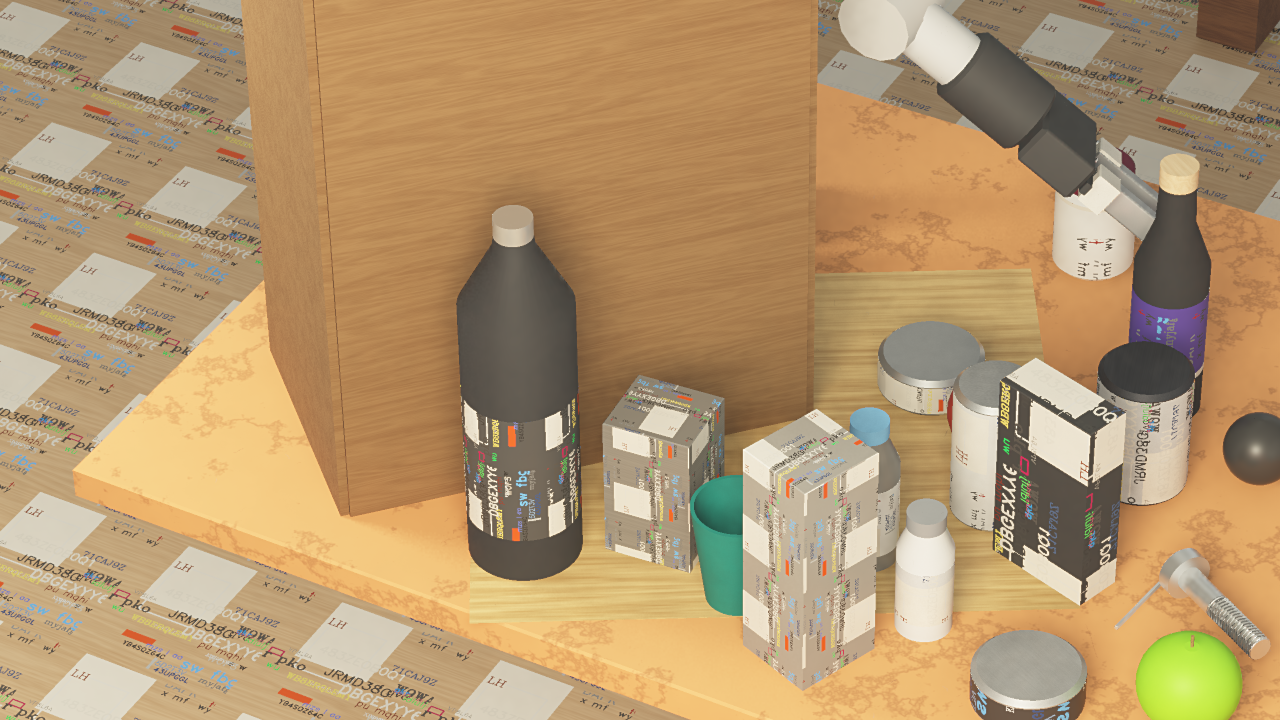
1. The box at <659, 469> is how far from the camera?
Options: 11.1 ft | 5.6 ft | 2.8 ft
11.1 ft
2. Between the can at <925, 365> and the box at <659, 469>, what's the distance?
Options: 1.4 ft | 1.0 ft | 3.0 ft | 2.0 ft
1.0 ft
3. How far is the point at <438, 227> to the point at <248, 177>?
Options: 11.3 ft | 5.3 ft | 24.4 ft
5.3 ft
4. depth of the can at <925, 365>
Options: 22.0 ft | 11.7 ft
11.7 ft
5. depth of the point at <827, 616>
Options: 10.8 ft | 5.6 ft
10.8 ft
